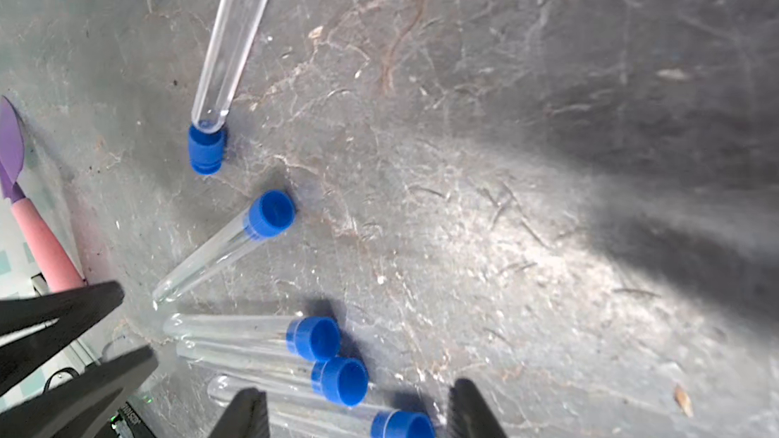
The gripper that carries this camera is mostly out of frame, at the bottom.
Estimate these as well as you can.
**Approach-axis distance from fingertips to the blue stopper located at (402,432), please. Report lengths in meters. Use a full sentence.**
For the fingertips to be even with the blue stopper located at (402,432), the arm must advance 0.041 meters.

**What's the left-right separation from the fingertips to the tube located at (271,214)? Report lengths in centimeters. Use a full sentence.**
Seen from the wrist camera, the tube located at (271,214) is offset from the fingertips by 3.2 centimeters to the left.

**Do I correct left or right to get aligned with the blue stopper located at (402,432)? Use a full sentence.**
In the photo, the blue stopper located at (402,432) is found to the right of the gripper.

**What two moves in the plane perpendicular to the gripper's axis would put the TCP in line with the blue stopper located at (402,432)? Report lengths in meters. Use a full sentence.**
The in-plane displacement from the gripper axis to the blue stopper located at (402,432) amounts to 0.016 meters to the right and 0.059 meters down.

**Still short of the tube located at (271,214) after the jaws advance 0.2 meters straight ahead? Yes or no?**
no

